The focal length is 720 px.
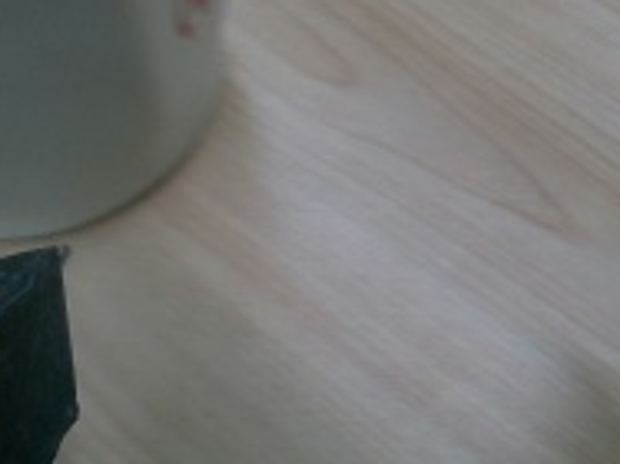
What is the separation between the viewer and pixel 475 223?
0.128 meters

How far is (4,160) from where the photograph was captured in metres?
0.107

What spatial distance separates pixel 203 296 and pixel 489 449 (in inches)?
2.07

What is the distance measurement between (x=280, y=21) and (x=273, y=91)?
17 mm

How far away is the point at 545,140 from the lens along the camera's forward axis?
13.5cm

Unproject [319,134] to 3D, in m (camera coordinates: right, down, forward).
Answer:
(0.002, -0.018, 0.136)

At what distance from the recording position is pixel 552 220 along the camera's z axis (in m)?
0.128

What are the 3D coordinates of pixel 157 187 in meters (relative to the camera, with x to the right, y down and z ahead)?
(-0.027, -0.008, 0.131)

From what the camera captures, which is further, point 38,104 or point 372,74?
point 372,74

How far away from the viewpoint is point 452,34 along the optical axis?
0.145 m

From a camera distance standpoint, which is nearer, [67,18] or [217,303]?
[67,18]

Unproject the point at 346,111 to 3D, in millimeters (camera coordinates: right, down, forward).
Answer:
(7, -23, 138)

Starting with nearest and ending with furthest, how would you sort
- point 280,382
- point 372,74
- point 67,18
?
point 67,18
point 280,382
point 372,74

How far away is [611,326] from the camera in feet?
0.393

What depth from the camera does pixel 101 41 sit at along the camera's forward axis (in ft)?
0.320

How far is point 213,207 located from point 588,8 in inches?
3.48

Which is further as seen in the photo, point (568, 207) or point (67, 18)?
point (568, 207)

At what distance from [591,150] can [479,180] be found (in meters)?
0.023

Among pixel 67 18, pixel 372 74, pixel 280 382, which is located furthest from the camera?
pixel 372 74

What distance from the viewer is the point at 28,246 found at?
4.99 inches

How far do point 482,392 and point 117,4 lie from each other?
0.261ft

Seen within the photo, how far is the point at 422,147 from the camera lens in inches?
5.29
